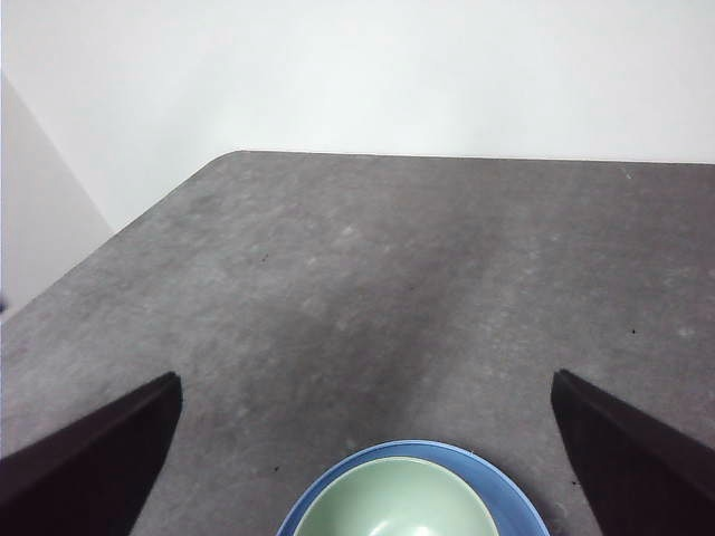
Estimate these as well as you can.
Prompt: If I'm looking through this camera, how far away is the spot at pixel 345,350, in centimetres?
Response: 55.7 cm or so.

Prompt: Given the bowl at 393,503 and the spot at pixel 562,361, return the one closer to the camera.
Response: the bowl at 393,503

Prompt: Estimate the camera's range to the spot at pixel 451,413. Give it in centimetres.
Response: 45.9 cm, roughly.

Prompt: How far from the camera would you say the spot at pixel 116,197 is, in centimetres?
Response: Its depth is about 139.4 cm.

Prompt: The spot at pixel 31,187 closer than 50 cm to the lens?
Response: No.

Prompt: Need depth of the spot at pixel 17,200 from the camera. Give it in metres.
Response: It's roughly 1.232 m from the lens.

